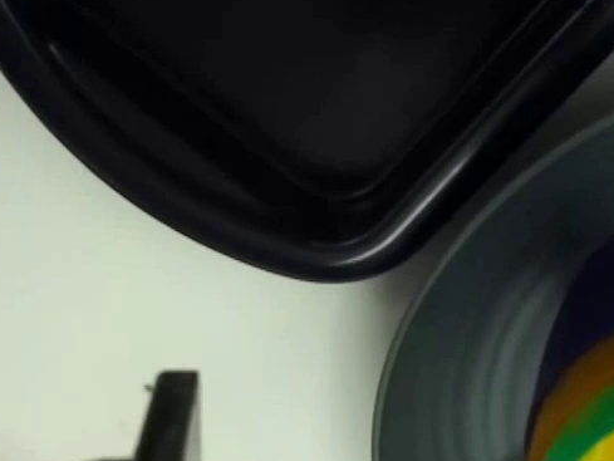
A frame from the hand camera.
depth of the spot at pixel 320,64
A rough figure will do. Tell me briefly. Somewhere near 11 inches.
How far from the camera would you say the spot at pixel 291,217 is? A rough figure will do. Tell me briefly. Somewhere near 11 inches.
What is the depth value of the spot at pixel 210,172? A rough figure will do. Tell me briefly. Close to 11 inches.
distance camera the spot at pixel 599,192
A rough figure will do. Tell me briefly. Around 10 inches.
